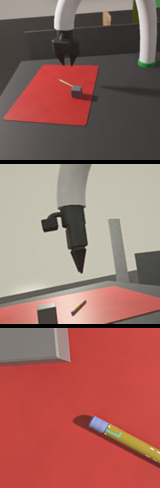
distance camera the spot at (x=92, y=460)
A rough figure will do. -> Looking through the camera, the spot at (x=92, y=460) is about 8 inches away.
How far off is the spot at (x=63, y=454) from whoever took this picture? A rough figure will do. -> In camera coordinates, the spot at (x=63, y=454) has a depth of 8 inches.
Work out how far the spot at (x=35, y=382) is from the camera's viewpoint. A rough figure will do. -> The distance between the lens and the spot at (x=35, y=382) is 8 inches.
